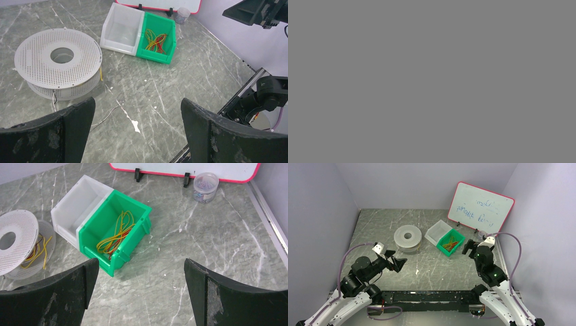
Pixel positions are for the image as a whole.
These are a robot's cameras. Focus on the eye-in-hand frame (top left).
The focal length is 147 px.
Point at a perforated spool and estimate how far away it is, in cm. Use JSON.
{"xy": [37, 57], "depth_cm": 35.2}
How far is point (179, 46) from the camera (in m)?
0.616
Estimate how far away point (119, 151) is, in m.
0.352
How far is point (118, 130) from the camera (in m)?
0.378
